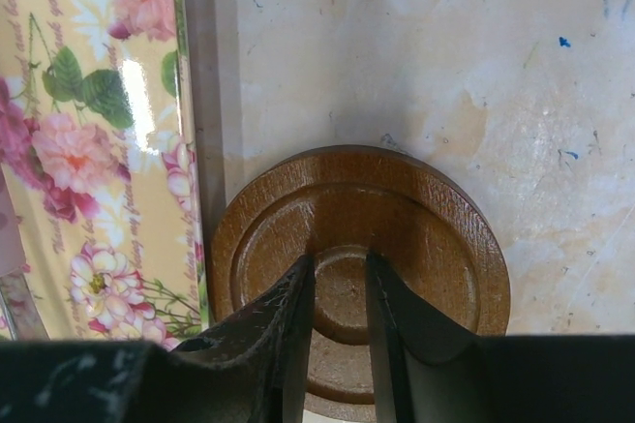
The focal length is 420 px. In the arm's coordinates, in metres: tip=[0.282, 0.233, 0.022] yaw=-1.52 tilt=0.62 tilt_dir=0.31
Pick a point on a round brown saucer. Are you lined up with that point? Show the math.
Round brown saucer: pixel (347, 200)
Going straight down, the gripper lands at: (341, 261)
Gap right in the picture ≈ 0.003 m
Gap up in the picture ≈ 0.023 m
Picture right, in the arm's axes = (cos(yaw), sin(yaw)) = (cos(-1.52), sin(-1.52)) = (0.051, -0.999)
Picture up, in the arm's axes = (-sin(yaw), cos(yaw)) = (0.999, 0.051)
Move = gap right × picture right + gap up × picture up = 0.003 × (0.051, -0.999) + 0.023 × (0.999, 0.051) = (0.023, -0.002) m
Goal = tip + move = (0.282, 0.233) + (0.023, -0.002) = (0.305, 0.231) m
Distance to move = √(0.023² + (-0.002)²) = 0.023 m
Lined up (within 0.02 m)? 0.023 ≥ 0.02, so no
